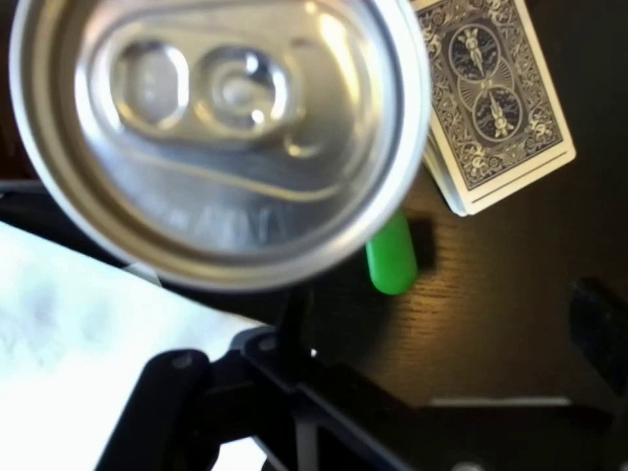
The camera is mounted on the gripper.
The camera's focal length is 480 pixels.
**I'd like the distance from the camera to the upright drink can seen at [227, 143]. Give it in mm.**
74

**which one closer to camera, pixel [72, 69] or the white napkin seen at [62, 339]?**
pixel [72, 69]

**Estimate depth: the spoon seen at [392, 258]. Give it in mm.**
215

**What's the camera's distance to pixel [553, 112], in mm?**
217

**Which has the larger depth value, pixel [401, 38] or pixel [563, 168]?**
pixel [563, 168]

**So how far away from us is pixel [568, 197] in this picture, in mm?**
230

